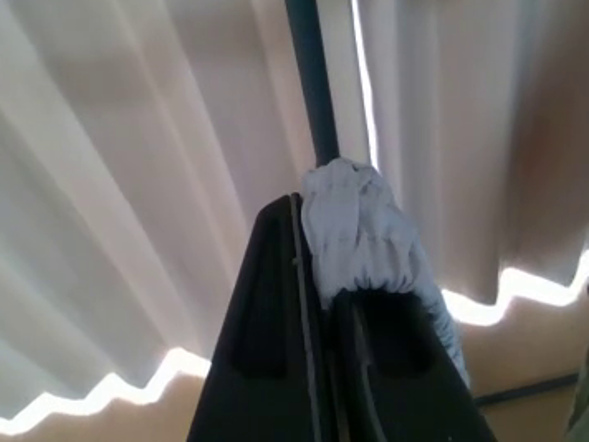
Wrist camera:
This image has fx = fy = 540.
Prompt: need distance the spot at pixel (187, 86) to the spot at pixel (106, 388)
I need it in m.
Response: 0.823m

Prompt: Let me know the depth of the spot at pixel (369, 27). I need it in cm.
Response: 58.5cm

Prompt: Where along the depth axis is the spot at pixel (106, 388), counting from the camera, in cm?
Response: 117.4cm

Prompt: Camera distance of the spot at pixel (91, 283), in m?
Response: 0.873m

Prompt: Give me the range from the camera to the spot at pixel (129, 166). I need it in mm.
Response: 695mm

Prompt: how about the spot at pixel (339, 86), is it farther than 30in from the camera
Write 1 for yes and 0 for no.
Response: 0

